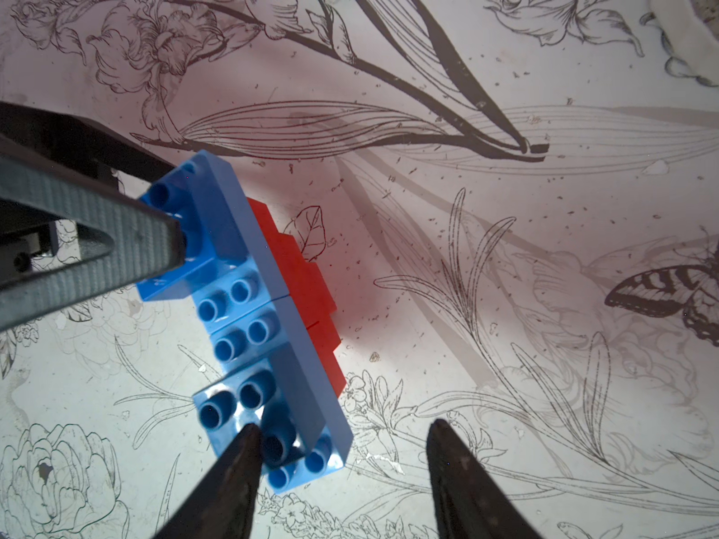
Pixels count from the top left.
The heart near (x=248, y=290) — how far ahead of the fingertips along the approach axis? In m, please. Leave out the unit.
0.033
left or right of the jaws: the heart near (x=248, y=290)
left
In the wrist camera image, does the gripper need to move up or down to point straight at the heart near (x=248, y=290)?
up
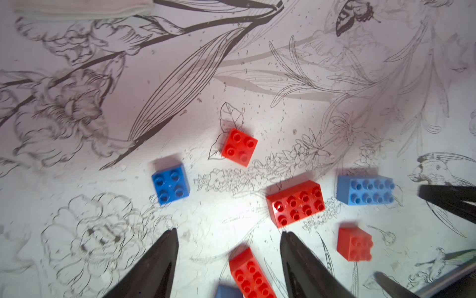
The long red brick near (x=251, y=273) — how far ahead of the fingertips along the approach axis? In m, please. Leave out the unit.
0.048
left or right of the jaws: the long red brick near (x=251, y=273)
right
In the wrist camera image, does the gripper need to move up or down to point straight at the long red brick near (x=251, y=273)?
down
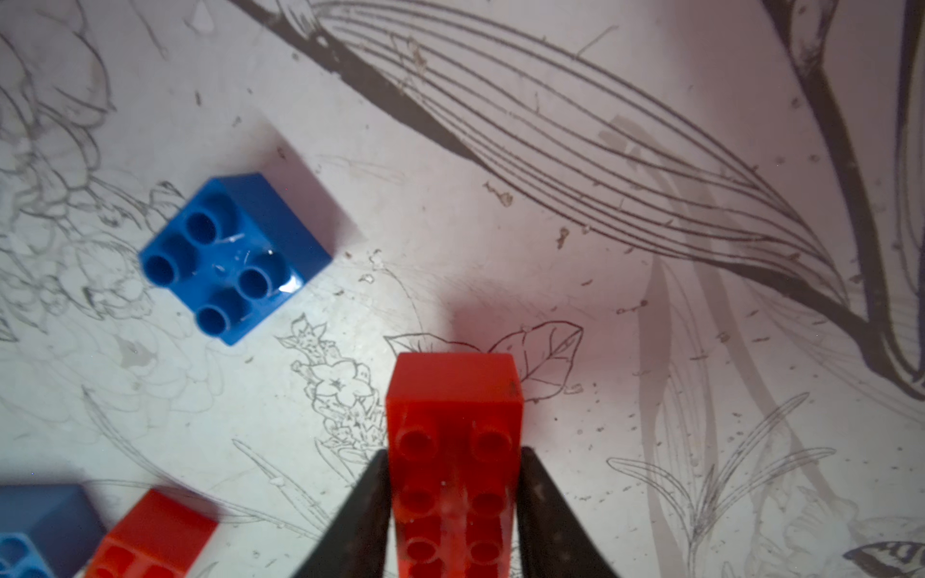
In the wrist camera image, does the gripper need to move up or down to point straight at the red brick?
up
